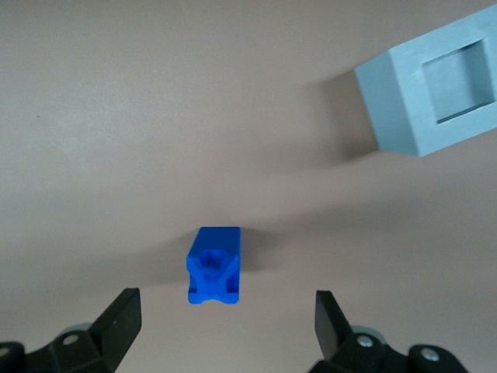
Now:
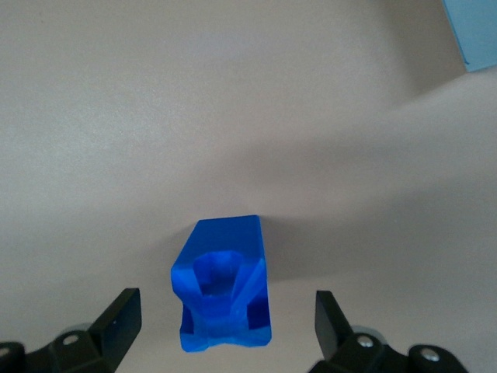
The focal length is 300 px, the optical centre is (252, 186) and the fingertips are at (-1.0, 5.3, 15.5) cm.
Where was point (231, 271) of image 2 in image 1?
[219, 261]
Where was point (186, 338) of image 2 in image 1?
[192, 295]
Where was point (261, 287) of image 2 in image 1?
[234, 271]
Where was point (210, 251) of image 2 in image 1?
[208, 249]
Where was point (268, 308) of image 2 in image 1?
[238, 284]
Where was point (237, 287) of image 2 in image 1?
[222, 270]
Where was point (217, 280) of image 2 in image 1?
[211, 266]
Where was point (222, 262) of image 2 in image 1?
[214, 256]
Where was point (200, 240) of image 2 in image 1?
[203, 240]
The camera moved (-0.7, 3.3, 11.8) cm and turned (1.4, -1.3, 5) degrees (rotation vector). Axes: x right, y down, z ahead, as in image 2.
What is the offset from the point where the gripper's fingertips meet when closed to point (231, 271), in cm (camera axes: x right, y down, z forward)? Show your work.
Same point in image 1: (219, 261)
Lens distortion: small
With the camera's turn undone = (219, 261) rotated by (-1.4, 1.3, -5) degrees = (233, 271)
Shift in x = 233 - 231 = 2 px, too small to triangulate
Depth ≈ 14.4 cm
Right of the camera = (x - centre x) * depth / focal length = (231 - 252) * 14.4 / 300 = -1.0 cm
Down from the camera = (y - centre y) * depth / focal length = (271 - 186) * 14.4 / 300 = 4.1 cm
From the fingertips = (right, down, depth) - fingertips = (-1.0, 4.1, 14.4) - (-1.0, 5.3, 15.5) = (0.0, -1.2, -1.1) cm
Would closing now pinch that exact spot? maybe
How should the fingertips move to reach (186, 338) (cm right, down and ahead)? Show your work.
Same point in image 1: (192, 295)
Lens distortion: small
With the camera's turn undone = (192, 295) rotated by (-1.4, 1.3, -5) degrees = (209, 307)
Shift in y = 307 - 338 = -31 px
Pixels from centre = 307 - 186 = 121 px
Depth = (focal length * move down - pixels from centre * move ahead) / shift = (300 * 3.3 - 121 * 11.8) / (-31) = (990 - 1427.8) / (-31) = -437.8 / (-31) = 14.1 cm
Right of the camera = (x - centre x) * depth / focal length = (186 - 252) * 14.1 / 300 = -3.1 cm
Down from the camera = (y - centre y) * depth / focal length = (338 - 186) * 14.1 / 300 = 7.1 cm
From the fingertips = (right, down, depth) - fingertips = (-3.1, 7.1, 14.1) - (-1.0, 5.3, 15.5) = (-2.1, 1.8, -1.4) cm
Would closing now pinch that exact spot? maybe
